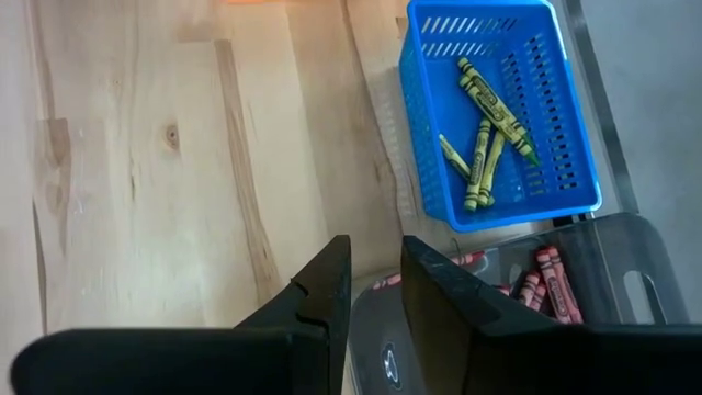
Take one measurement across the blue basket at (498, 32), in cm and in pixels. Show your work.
Actual span ≈ 11.5 cm
Edge pixels: (409, 122), (575, 93)
Span in the image = √((575 − 409)² + (122 − 93)²) = 169 px
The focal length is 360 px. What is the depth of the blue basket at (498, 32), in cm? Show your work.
Depth = focal length × actual span ÷ span in the image = 360 × 11.5 ÷ 169 = 24.5 cm
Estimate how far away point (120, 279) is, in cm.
21.8
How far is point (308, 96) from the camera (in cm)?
26.4
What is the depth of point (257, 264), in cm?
23.6
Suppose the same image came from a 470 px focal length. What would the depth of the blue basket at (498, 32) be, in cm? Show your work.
Depth = focal length × actual span ÷ span in the image = 470 × 11.5 ÷ 169 = 32.0 cm
